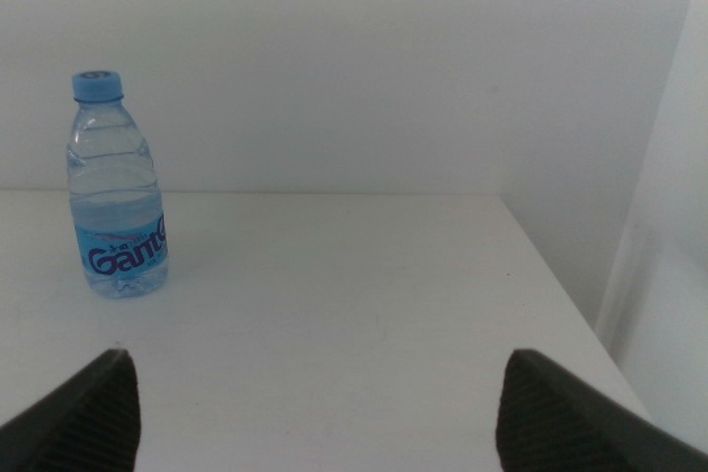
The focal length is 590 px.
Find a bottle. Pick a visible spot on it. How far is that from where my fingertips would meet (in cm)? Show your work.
Where the fingertips would meet: at (316, 398), depth ~ 11.9 cm
Bottle: at (112, 177), depth ~ 41.9 cm
Forward = object depth - fingertip depth = 41.9 - 11.9 = 30.0 cm
Right of the fingertips ~ -12.6 cm
Down from the fingertips ~ -7.5 cm
Straight-line distance = sqrt(forward**2 + right**2 + down**2) = sqrt(30.0**2 + (-12.6)**2 + (-7.5)**2) = 33.4 cm
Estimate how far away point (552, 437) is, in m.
0.10
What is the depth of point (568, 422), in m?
0.09
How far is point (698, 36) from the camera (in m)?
0.52
